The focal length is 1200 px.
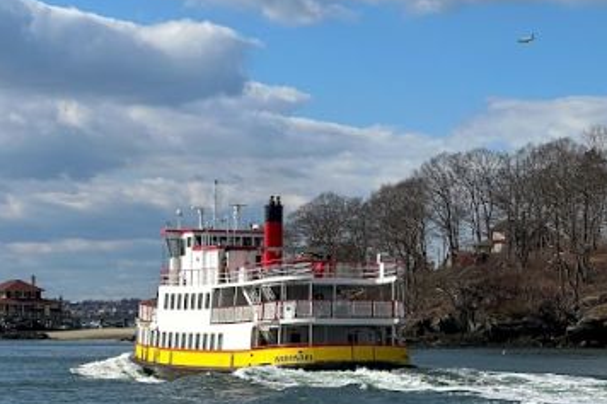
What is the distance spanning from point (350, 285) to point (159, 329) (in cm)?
1774

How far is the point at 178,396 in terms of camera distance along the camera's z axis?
195 ft

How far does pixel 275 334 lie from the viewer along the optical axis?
63550mm

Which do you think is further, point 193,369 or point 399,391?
point 193,369

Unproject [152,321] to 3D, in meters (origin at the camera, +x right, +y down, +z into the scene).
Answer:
(-9.99, 7.92, 79.11)

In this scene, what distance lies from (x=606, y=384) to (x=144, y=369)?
1296 inches

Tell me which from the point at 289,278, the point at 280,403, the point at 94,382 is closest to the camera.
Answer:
the point at 280,403

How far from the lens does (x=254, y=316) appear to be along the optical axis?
209 ft

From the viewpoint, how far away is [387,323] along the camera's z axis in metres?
61.9

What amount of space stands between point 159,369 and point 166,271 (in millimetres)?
6388

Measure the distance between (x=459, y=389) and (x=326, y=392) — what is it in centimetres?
599

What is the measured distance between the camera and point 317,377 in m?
58.6

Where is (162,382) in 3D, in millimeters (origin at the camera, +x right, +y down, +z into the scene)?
(-8228, 10583, 70001)

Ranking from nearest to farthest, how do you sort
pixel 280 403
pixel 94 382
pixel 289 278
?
pixel 280 403 < pixel 289 278 < pixel 94 382

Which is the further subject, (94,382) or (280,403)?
(94,382)

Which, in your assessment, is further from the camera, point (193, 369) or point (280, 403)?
point (193, 369)

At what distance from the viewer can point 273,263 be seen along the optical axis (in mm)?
65909

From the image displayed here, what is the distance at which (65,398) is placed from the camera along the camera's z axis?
6255 centimetres

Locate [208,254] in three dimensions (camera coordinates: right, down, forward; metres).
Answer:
(-5.58, 3.13, 70.50)

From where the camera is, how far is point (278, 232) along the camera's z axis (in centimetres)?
6839

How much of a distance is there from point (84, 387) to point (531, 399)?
29.5m

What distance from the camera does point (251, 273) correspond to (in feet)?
215

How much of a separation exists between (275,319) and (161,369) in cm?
1510
